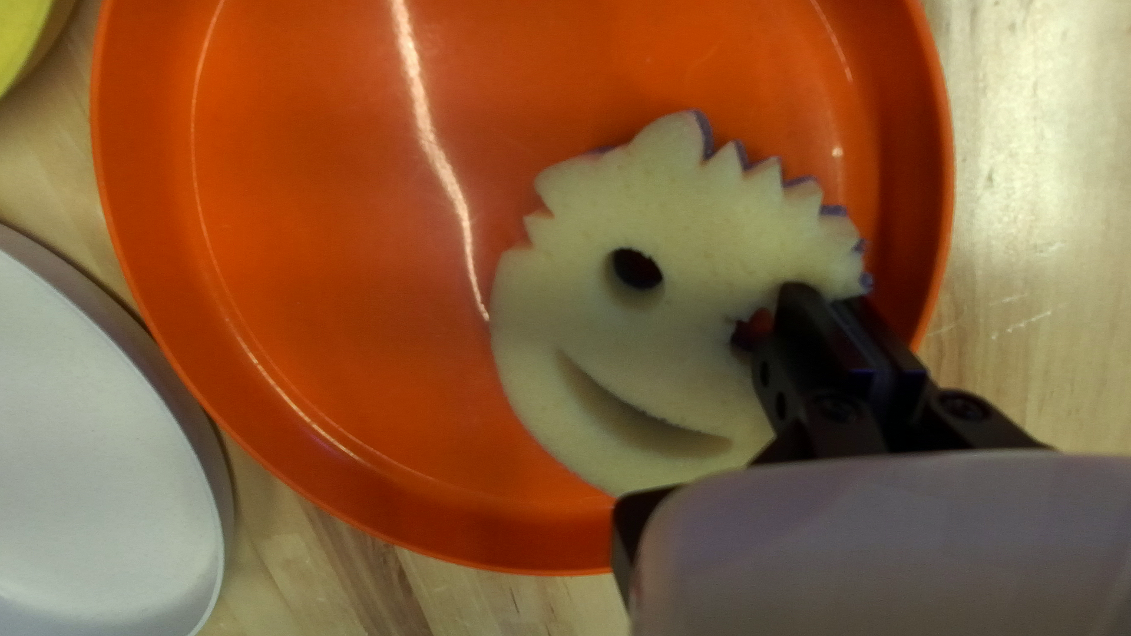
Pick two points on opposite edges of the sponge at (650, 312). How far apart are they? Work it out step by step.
Actual size ~ 9.7 cm
Edges: (557, 458), (747, 163)
Apparent size = sqrt((747 - 557)**2 + (458 - 163)**2) = 351 px
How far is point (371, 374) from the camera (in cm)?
23.5
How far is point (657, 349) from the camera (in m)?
0.166
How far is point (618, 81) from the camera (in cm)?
17.8
